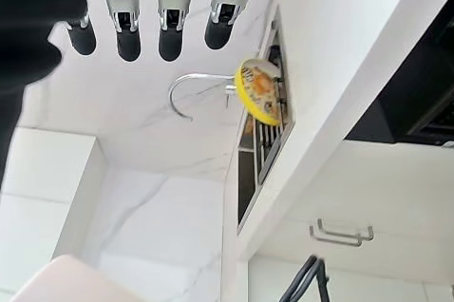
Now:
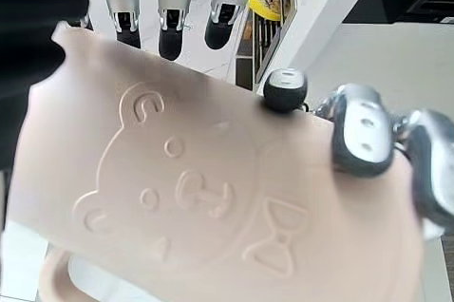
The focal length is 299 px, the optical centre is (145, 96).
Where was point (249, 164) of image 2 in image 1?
out of view
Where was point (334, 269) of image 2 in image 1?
out of view
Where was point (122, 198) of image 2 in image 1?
out of view
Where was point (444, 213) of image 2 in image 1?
out of view
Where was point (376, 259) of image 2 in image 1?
out of view
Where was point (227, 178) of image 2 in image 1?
out of view
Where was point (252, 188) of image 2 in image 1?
out of view
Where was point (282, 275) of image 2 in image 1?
out of view
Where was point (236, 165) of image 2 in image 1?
out of view
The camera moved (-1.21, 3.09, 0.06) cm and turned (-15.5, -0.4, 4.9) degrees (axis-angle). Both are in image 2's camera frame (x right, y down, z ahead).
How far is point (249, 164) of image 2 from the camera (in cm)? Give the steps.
Match in image 1: out of view, so can't triangulate
Estimated depth ~ 10.7 cm
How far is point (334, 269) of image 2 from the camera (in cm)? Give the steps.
Match in image 1: out of view, so can't triangulate
Estimated depth ~ 9.6 cm
